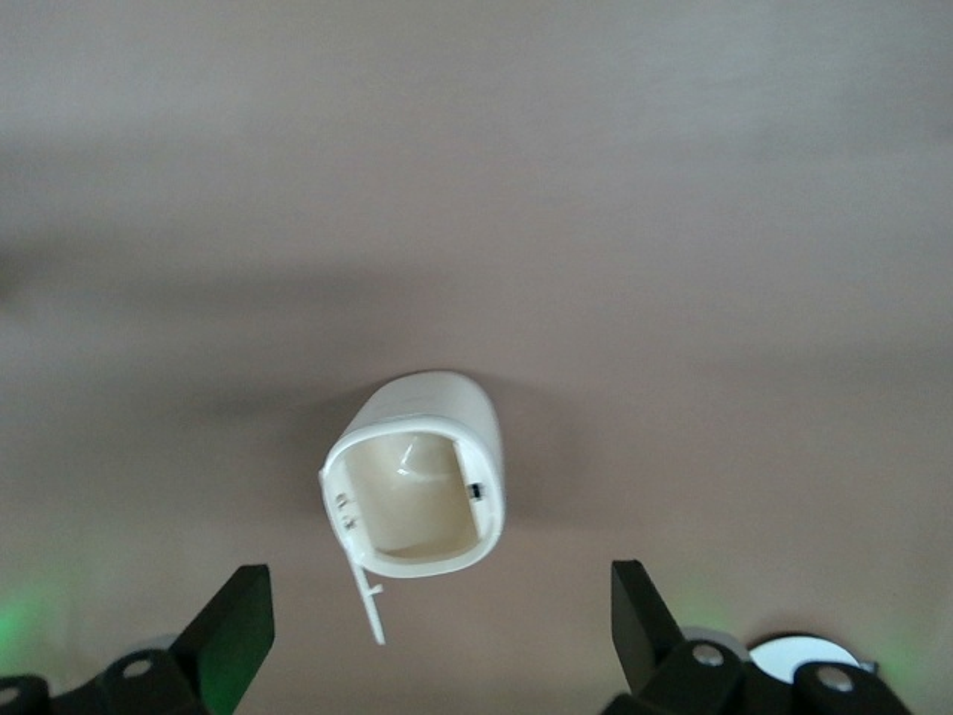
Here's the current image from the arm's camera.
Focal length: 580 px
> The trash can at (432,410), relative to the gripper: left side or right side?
left
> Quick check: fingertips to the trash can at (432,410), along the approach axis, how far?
27.1cm
